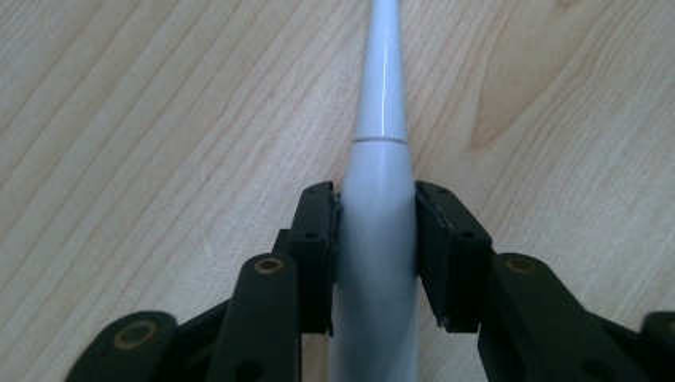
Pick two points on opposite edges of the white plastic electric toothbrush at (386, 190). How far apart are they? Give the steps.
Real size ≈ 1.9 cm
Edges: (341, 190), (414, 190)
Size in pixels = 414 - 341 = 73 px
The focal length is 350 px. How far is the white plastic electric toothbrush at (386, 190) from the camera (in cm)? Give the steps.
Depth = focal length · real size / size in pixels = 350 · 1.9 / 73 = 9.1 cm
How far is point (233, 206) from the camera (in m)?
0.114
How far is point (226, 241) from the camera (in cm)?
11.3
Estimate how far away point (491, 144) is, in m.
0.114
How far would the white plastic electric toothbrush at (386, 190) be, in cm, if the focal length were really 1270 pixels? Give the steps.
Depth = focal length · real size / size in pixels = 1270 · 1.9 / 73 = 33.1 cm
